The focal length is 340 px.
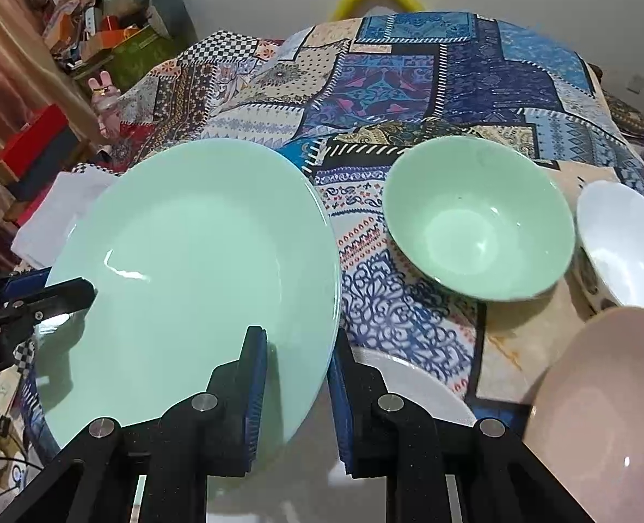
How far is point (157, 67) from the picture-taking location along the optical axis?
0.78 meters

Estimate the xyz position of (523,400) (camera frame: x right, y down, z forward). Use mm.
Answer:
(130, 87, 173)

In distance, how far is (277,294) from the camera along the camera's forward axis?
0.444 feet

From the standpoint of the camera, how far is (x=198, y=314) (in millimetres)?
145

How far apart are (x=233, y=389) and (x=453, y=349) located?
0.16m

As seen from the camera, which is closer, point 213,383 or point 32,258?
point 213,383

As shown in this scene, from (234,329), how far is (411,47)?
2.160 ft

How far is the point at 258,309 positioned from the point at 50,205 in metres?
0.82

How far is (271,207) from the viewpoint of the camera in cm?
14.7

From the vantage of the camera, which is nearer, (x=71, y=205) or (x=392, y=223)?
(x=392, y=223)

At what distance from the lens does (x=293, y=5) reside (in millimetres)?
1183

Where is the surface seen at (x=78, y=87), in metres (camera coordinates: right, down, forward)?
(-1.186, -0.870, 1.176)

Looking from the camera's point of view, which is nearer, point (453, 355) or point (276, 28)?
point (453, 355)

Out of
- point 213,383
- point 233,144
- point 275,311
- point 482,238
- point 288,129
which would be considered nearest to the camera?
point 213,383

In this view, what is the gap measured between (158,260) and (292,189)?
8.3 cm

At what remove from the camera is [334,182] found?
314 millimetres

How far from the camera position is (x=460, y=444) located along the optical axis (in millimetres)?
68

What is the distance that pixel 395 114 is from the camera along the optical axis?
47.8cm

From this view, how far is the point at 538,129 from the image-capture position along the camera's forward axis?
1.198ft

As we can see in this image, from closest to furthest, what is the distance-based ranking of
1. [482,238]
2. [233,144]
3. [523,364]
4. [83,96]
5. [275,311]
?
[275,311]
[233,144]
[523,364]
[482,238]
[83,96]

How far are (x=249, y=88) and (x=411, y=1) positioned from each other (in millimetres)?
977

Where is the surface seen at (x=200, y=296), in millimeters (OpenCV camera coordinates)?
(-56, 17, 148)

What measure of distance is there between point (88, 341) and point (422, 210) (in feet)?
0.82
